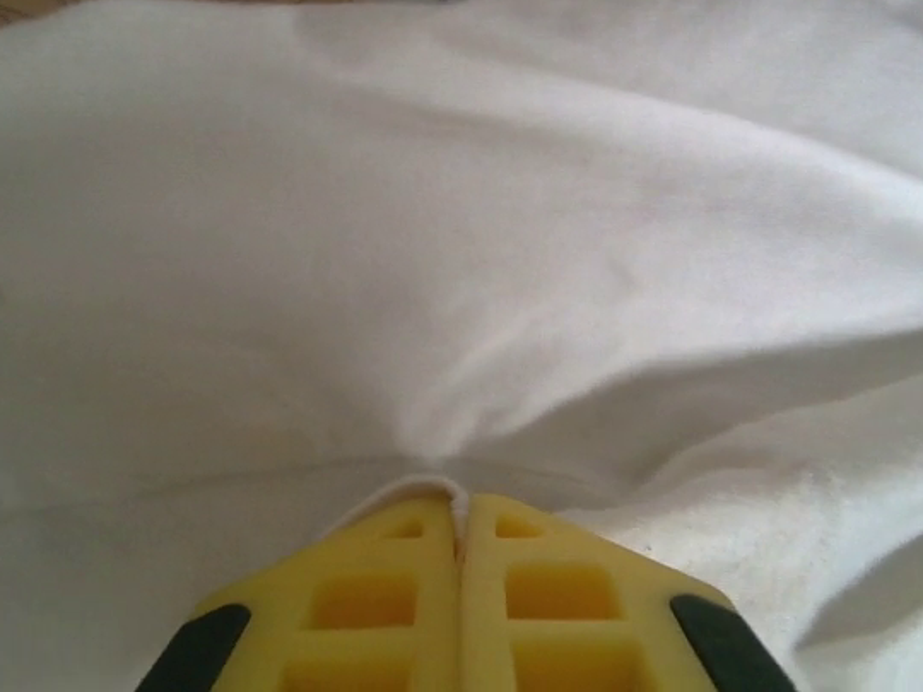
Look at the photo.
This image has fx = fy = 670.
Input: To point the jaws dead-on at the cream t-shirt @ (441,214), how much should they move horizontally and vertically in the gripper's frame?
Output: Move 0.3 centimetres left and 3.6 centimetres up.
Input: So how far away from us is the cream t-shirt @ (441,214) in this picture?
Output: I'd estimate 10.5 centimetres.
